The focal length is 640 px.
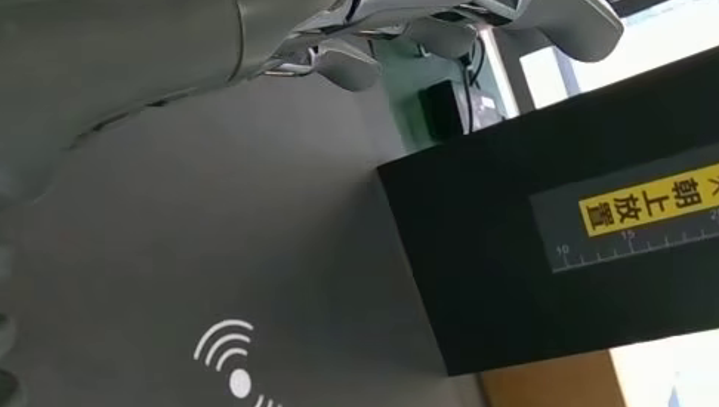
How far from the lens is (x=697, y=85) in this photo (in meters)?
0.317

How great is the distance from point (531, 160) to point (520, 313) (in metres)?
0.099

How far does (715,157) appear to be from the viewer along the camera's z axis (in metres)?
0.320

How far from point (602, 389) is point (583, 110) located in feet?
0.693

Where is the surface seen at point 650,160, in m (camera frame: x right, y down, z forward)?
(0.162, -0.024, 0.337)

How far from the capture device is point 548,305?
0.386 meters

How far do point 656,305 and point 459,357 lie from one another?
139mm

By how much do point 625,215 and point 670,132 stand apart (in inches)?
2.10

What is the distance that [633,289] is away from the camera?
356 mm

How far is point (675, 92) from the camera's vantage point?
324 millimetres

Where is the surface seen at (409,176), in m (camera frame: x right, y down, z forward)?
(0.034, -0.018, 0.423)

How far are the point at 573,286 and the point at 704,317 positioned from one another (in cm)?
7.7

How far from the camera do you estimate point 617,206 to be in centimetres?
35.1

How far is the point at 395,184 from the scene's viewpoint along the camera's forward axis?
432 millimetres

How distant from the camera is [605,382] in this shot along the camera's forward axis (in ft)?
1.422

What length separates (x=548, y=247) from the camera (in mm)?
378

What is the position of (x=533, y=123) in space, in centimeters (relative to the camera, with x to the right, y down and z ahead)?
(10.3, -4.7, 36.7)

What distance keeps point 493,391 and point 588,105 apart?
0.243m
